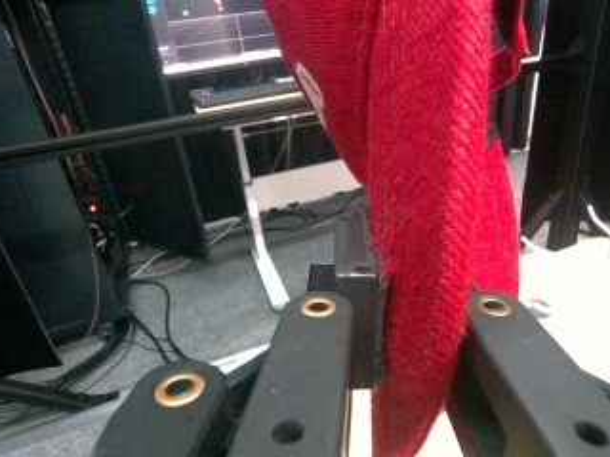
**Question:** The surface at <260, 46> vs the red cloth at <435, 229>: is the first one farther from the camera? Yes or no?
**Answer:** Yes

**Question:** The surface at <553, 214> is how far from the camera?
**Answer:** 148.5cm

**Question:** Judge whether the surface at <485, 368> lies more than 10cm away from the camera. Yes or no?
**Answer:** No

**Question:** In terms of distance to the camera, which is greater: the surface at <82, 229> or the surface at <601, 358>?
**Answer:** The surface at <82, 229>

